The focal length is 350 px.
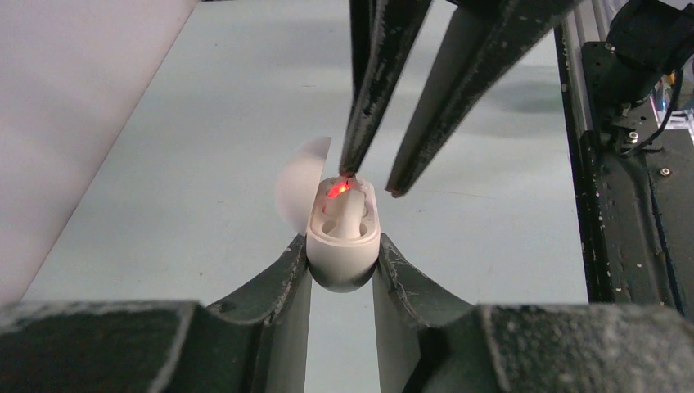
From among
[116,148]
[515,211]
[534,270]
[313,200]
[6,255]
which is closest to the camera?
[313,200]

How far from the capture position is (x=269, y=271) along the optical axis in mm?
101

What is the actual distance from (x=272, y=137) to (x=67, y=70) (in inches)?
12.53

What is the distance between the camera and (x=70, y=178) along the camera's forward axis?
53.5 centimetres

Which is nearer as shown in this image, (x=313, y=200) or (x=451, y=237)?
(x=313, y=200)

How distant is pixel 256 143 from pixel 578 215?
452mm

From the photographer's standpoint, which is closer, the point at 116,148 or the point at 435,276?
the point at 435,276

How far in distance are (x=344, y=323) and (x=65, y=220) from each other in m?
0.459

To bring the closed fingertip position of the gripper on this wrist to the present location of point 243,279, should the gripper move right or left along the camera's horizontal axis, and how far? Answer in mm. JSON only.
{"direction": "left", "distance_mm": 131}

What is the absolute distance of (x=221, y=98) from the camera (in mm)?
609

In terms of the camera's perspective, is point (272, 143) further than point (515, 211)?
Yes

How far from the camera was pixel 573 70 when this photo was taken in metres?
0.522

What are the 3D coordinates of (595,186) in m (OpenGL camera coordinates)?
(0.303, 0.013, -0.429)

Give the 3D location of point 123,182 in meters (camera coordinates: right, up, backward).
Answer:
(-0.354, 0.022, -0.548)

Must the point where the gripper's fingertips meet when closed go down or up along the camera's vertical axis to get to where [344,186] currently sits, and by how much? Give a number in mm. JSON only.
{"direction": "up", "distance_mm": 23}

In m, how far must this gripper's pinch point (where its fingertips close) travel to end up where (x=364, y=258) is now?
0.040

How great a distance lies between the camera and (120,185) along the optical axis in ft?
1.795

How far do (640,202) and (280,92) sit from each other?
526 millimetres

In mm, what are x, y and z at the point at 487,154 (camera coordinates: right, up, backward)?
(187, 58, -477)

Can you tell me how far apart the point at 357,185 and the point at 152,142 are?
57.5cm

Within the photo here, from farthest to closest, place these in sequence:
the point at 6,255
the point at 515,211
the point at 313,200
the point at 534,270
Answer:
1. the point at 6,255
2. the point at 515,211
3. the point at 534,270
4. the point at 313,200

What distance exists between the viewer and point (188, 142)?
57.0cm

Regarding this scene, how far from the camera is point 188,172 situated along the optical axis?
539 mm

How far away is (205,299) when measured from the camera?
0.436m

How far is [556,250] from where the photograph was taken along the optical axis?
0.402 m

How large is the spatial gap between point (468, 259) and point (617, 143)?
0.808ft

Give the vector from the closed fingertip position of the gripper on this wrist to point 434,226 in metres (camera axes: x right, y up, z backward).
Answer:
(0.107, -0.018, -0.289)
